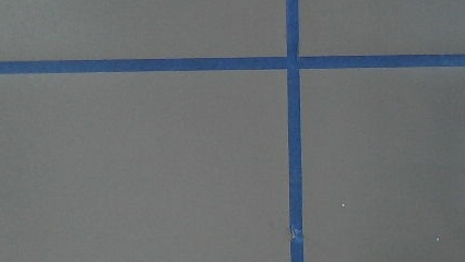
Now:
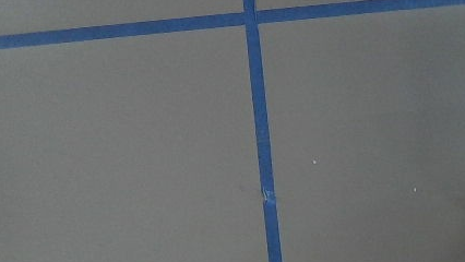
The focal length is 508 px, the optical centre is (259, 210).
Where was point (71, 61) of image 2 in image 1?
[117, 90]
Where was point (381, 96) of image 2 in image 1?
[411, 147]
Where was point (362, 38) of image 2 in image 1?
[398, 91]
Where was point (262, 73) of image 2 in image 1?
[299, 116]
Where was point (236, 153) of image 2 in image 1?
[268, 190]
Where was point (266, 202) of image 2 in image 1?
[294, 240]
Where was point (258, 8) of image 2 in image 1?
[300, 54]
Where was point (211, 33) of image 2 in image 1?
[253, 74]
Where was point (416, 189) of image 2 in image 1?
[439, 239]
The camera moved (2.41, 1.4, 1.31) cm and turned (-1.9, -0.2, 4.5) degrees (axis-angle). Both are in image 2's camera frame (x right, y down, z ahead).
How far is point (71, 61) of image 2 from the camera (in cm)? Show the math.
Same point in image 1: (117, 90)
Lens distortion: small
With the camera's turn undone = (117, 90) rotated by (1.9, 0.2, -4.5) degrees = (108, 84)
Parallax in x = 108 - 71 = 37 px
Pixels from centre = 108 - 259 = -151 px
Depth = (focal length · move right - pixels from centre · move ahead) / parallax = (508 · 2.41 - (-151) · 1.31) / 37 = (1224.28 - (-197.81)) / 37 = 1422.09 / 37 = 38.4 cm
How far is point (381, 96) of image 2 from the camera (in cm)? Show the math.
Same point in image 1: (411, 147)
Lens distortion: small
With the camera's turn undone = (411, 147) rotated by (1.9, 0.2, -4.5) degrees = (408, 118)
Parallax in x = 408 - 381 = 27 px
Pixels from centre = 408 - 259 = 149 px
Depth = (focal length · move right - pixels from centre · move ahead) / parallax = (508 · 2.41 - 149 · 1.31) / 27 = (1224.28 - 195.19) / 27 = 1029.09 / 27 = 38.1 cm
